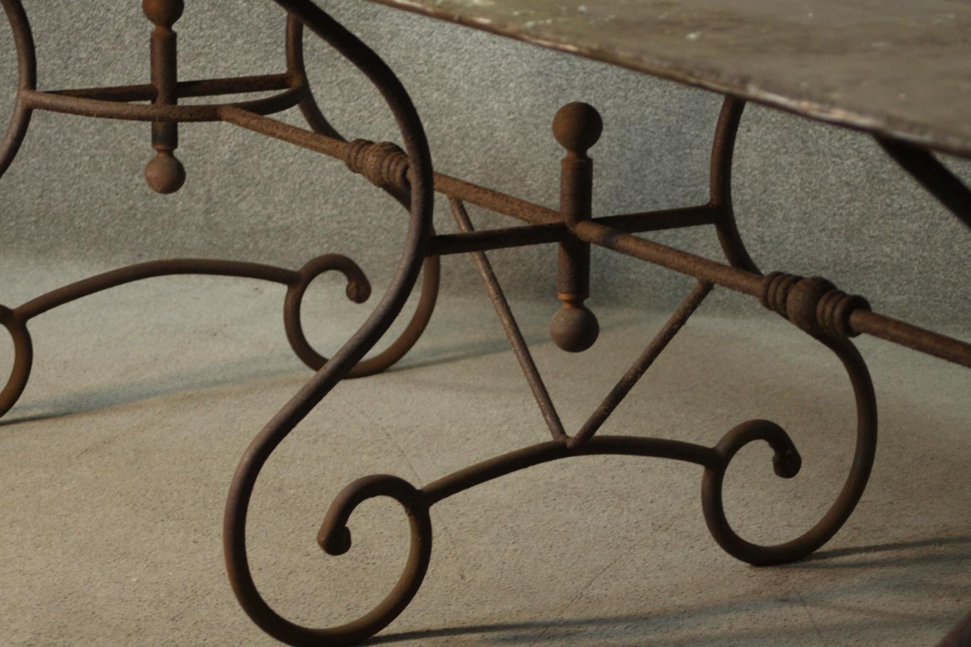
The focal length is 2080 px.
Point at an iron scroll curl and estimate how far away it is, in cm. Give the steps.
Location: (790, 470)
Endpoints: (728, 553), (870, 380)
Size in pixels = √((870 - 728)² + (553 - 380)²) = 224 px
True size ≈ 26.4 cm
Distance from the camera = focal length × true size / size in pixels = 2080 × 26.4 / 224 = 245.1 cm
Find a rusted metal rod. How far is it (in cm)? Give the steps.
Location: (564, 233)
Endpoints: (428, 246), (714, 213)
Size in pixels = √((714 - 428)² + (246 - 213)²) = 288 px
True size ≈ 32.2 cm
Distance from the camera = focal length × true size / size in pixels = 2080 × 32.2 / 288 = 232.6 cm
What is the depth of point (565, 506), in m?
2.60
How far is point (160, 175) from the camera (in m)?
2.82
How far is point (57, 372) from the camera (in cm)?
307.7
